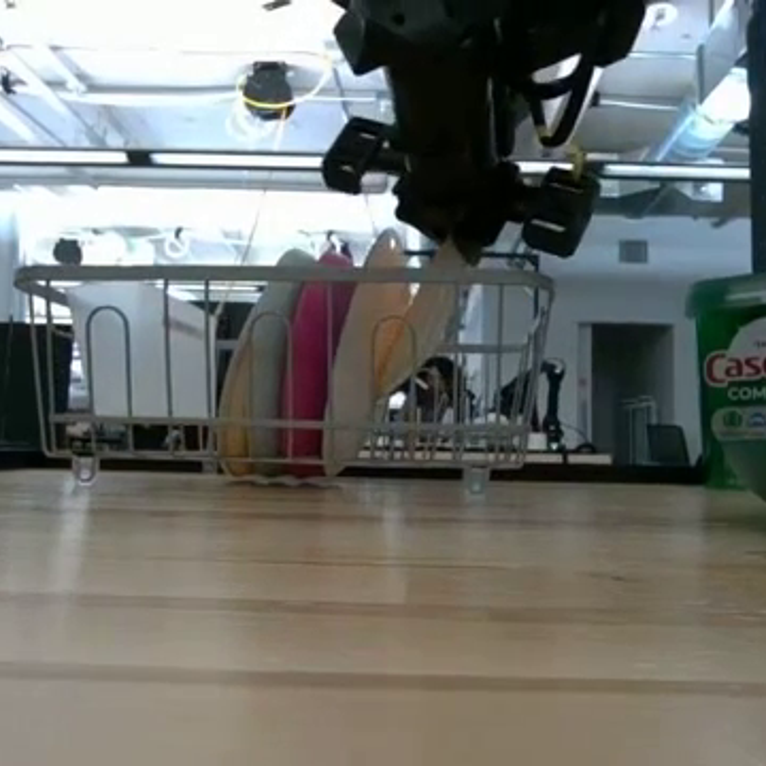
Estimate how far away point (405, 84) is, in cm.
35.7
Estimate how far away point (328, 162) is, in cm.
46.5
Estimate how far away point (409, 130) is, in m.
0.391
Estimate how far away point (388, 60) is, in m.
0.342
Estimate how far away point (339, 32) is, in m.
0.349
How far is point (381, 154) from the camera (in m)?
0.464
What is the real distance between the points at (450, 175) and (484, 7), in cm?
9.4
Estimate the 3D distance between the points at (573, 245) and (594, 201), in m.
0.031
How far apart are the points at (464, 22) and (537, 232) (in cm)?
12.5
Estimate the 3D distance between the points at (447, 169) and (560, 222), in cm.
7.3
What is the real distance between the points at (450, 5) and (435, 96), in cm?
4.3
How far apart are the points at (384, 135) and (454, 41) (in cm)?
13.2
